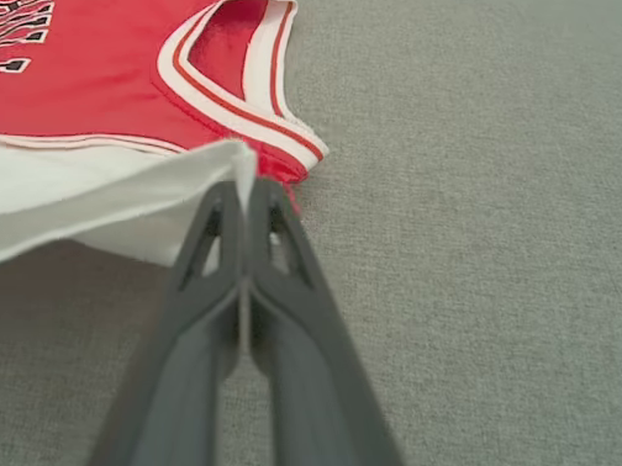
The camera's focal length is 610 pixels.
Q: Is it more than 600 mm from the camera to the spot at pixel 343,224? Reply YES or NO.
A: NO
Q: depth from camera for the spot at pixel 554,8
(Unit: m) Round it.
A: Along the camera's viewing axis, the spot at pixel 554,8 is 0.47 m out.
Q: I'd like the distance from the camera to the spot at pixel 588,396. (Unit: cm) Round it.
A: The spot at pixel 588,396 is at a depth of 25 cm.
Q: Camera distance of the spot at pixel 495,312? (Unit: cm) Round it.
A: The spot at pixel 495,312 sits 26 cm from the camera.
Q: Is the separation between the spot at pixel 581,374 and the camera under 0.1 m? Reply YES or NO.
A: NO
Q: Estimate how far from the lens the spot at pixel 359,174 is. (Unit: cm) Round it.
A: Along the camera's viewing axis, the spot at pixel 359,174 is 29 cm out.
